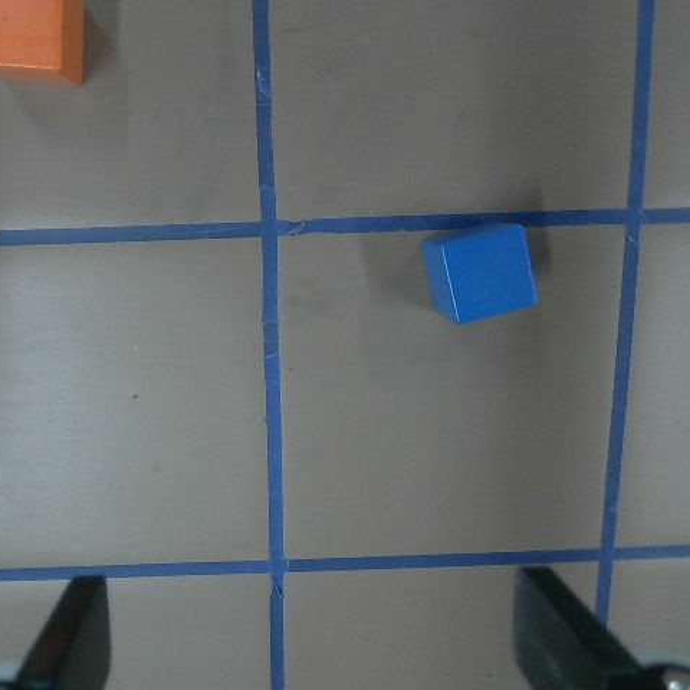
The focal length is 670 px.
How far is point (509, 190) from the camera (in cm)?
43.0
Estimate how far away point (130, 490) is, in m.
0.469
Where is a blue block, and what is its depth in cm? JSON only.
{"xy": [479, 269], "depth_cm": 39.0}
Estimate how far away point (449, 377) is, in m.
0.454
